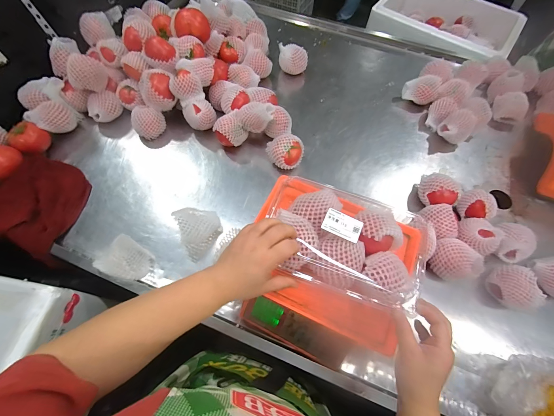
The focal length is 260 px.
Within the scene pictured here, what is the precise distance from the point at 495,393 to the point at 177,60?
1.031 meters

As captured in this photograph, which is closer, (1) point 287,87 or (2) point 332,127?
(2) point 332,127

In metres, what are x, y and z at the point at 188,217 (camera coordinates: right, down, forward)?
(-0.198, 0.021, 0.585)

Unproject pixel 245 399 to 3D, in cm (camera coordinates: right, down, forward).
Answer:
(-3.3, 20.5, 27.9)

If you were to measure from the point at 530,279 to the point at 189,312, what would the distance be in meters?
0.660

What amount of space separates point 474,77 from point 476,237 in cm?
59.4

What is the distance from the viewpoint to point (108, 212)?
641mm

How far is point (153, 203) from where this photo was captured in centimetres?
65.9

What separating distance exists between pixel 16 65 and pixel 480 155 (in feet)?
4.232

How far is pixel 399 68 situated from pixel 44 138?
110.5 cm

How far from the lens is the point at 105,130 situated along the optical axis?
758 mm

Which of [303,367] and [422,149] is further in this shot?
[422,149]

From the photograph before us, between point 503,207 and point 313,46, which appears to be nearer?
point 503,207

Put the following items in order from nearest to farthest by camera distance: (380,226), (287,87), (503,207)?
(380,226), (503,207), (287,87)

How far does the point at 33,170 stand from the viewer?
663mm

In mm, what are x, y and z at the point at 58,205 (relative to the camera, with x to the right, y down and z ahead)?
(-522, -7, 625)

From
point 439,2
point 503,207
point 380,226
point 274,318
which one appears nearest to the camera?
point 380,226

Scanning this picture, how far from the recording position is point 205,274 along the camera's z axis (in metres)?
0.352

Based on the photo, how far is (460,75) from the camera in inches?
33.70

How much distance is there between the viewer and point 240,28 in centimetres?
87.5

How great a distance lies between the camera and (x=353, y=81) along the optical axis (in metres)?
0.881

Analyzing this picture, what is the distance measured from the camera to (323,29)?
40.01 inches

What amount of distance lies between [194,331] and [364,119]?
0.745 m
